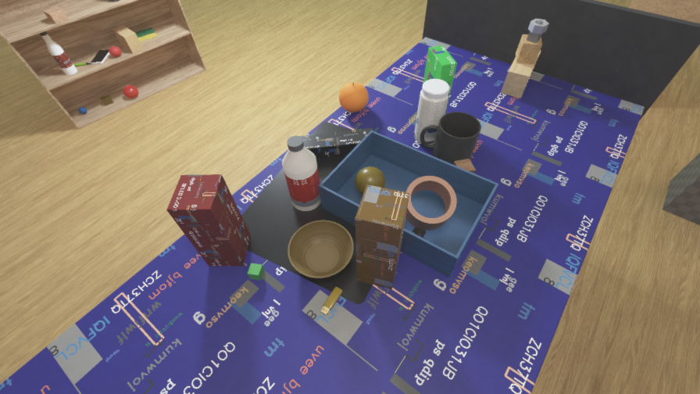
> quick check: the bottle at <301, 175> or the box at <210, 219> closer to cam?
[1] the box [2] the bottle
1
> Guess how far the point at <441, 118> is from the lens.
[1] 0.371 m [2] 1.656 m [3] 0.783 m
3
> Taking depth into account, what's the distance between the box at <210, 219> and the ball at <369, 178>?
[1] 0.608 m [2] 0.321 m
2
> Work out how far the point at <221, 352> is from the camera's viewpoint.
[1] 0.324 m [2] 0.101 m [3] 0.181 m [4] 0.580 m
4
